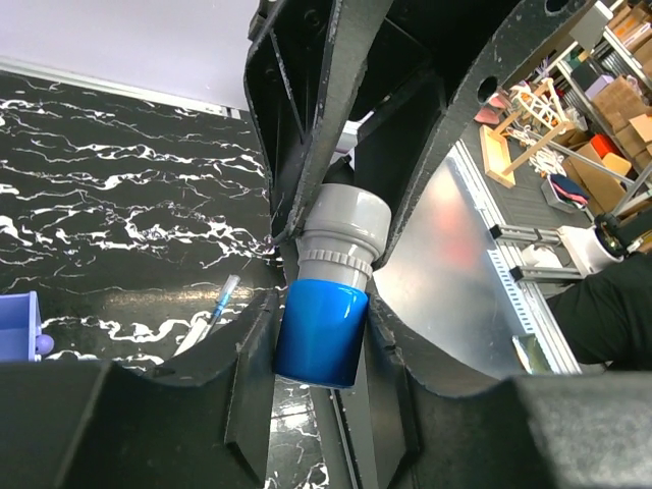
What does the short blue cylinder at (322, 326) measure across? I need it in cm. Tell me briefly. Maybe 2.6 cm.
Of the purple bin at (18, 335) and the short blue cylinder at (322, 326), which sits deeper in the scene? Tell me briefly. Probably the purple bin.
